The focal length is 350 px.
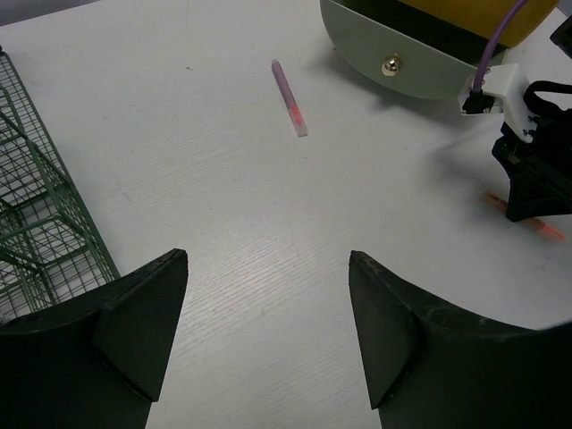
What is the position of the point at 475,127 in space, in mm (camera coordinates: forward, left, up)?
(459, -259, 120)

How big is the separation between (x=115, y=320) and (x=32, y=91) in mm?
473

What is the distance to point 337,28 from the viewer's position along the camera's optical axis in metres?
0.413

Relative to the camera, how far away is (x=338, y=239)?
1.271 ft

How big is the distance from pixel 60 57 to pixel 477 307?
590mm

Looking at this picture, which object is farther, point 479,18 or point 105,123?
point 105,123

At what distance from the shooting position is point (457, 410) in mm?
63

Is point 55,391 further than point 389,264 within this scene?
No

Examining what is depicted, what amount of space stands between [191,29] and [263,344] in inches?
16.86

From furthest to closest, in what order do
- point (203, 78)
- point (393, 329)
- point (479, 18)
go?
1. point (203, 78)
2. point (479, 18)
3. point (393, 329)

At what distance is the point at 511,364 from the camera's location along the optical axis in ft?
0.156

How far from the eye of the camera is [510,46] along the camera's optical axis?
1.268 feet

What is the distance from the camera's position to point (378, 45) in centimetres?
40.6

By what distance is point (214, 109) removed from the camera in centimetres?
44.1

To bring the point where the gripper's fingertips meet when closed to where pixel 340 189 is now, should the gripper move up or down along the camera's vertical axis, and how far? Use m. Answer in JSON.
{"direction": "up", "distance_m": 0.051}

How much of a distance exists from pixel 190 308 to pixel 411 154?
0.317 m

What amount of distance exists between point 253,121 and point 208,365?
0.933 feet

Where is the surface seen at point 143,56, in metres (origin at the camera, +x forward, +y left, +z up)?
(0.465, 0.181, 0.216)

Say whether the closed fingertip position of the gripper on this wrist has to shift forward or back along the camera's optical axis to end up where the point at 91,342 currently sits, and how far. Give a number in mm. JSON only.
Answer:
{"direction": "back", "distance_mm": 74}

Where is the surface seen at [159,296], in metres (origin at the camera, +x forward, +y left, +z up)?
(0.116, 0.040, -0.026)

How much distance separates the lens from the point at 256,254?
14.75 inches

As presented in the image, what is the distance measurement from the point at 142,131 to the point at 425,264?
36.3cm

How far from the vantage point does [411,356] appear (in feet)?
0.251

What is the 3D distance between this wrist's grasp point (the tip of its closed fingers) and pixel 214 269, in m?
0.228

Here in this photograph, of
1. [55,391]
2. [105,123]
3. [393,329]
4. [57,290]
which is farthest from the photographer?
[105,123]

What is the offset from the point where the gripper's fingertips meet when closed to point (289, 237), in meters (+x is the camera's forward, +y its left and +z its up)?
(0.235, -0.016, -0.004)

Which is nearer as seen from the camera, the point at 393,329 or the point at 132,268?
the point at 393,329
